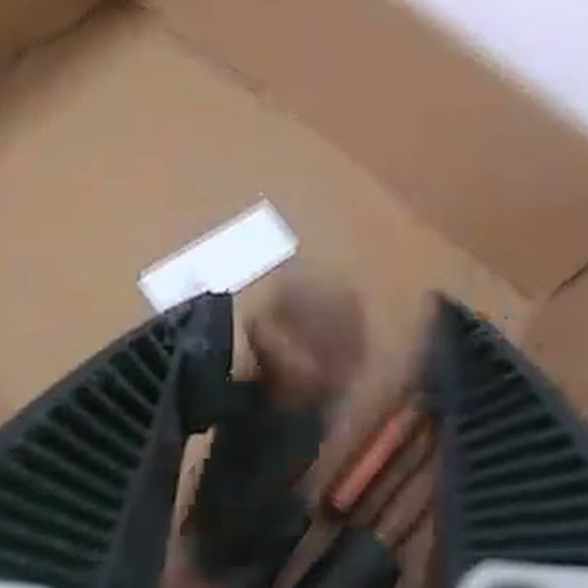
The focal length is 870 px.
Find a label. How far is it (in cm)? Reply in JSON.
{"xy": [225, 260], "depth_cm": 26.0}
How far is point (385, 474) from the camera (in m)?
0.240
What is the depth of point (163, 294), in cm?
24.6
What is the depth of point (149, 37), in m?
0.295
